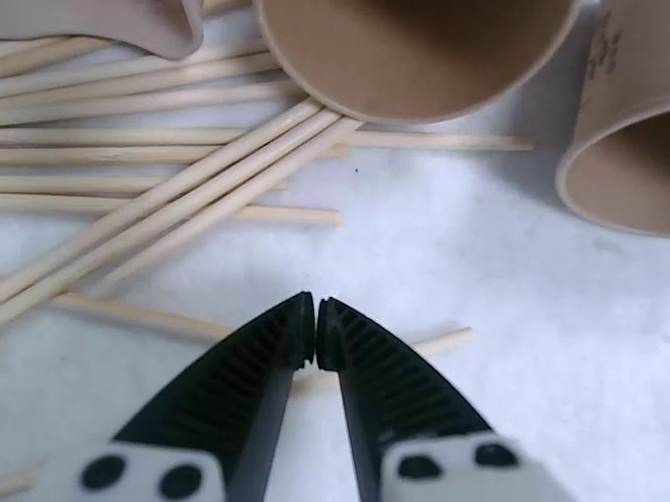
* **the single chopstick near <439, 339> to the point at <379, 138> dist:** 7 cm
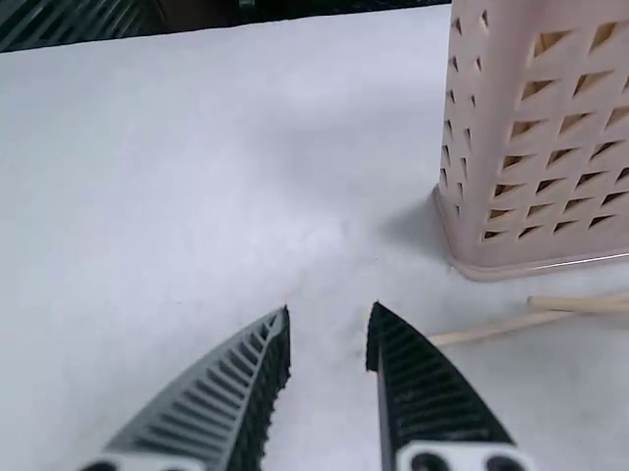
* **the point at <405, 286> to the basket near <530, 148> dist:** 9 cm
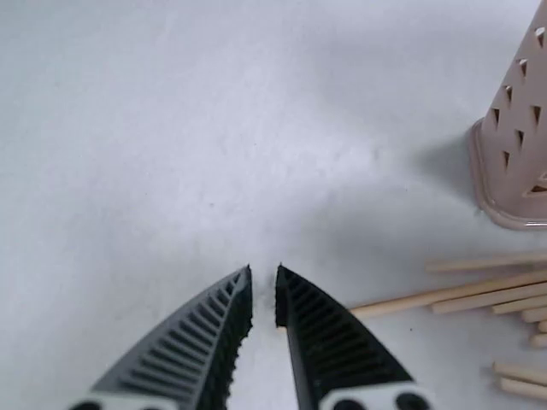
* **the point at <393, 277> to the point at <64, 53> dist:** 29 cm
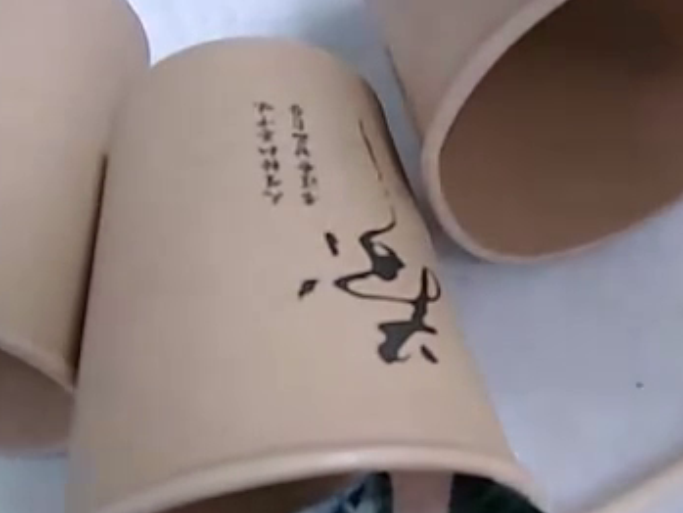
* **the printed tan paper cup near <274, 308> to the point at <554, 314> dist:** 8 cm
